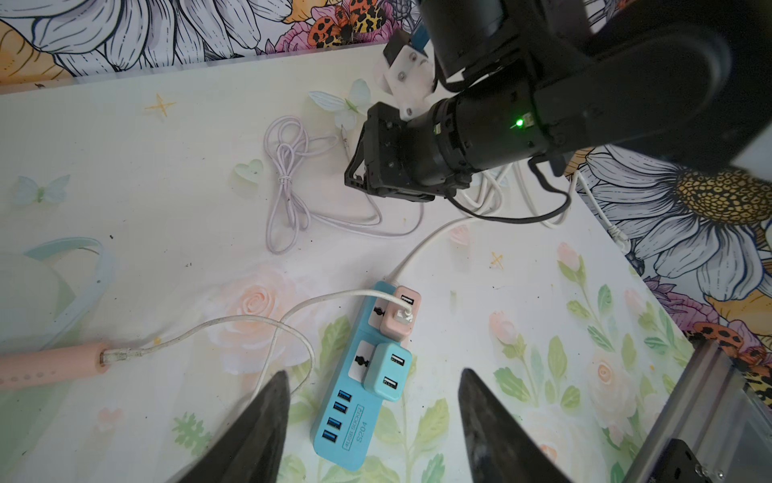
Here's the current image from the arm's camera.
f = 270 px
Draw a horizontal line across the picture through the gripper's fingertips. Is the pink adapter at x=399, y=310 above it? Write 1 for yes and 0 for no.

1

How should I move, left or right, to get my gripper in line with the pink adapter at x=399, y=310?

right

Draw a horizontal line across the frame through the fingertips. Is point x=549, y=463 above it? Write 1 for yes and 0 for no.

0

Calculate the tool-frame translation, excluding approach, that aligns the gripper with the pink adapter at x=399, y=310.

0.019 m right / 0.078 m down

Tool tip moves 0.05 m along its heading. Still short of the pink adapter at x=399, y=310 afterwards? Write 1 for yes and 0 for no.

1

